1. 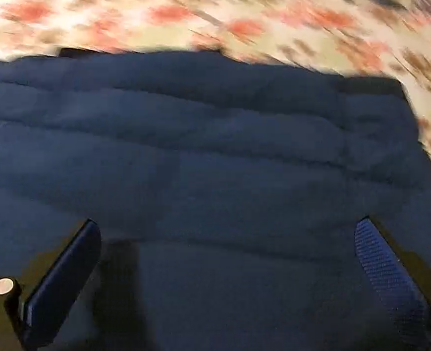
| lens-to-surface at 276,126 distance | 17.1 cm |
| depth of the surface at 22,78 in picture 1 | 23.0 cm |
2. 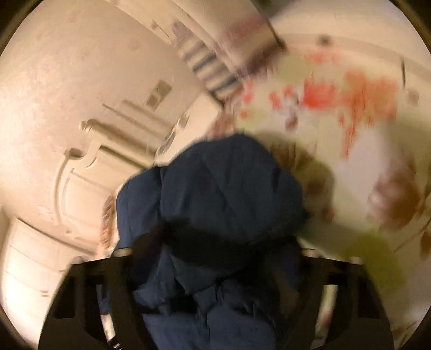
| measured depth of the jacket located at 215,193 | 11.4 cm |
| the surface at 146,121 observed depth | 92.9 cm |
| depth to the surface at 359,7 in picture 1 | 39.8 cm |
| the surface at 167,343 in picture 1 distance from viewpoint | 10.6 cm |
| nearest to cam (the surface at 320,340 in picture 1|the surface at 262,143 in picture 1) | the surface at 320,340 in picture 1 |
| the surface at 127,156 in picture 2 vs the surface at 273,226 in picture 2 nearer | the surface at 273,226 in picture 2 |
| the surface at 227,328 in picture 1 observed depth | 10.9 cm |
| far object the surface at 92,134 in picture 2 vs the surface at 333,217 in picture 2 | the surface at 92,134 in picture 2 |
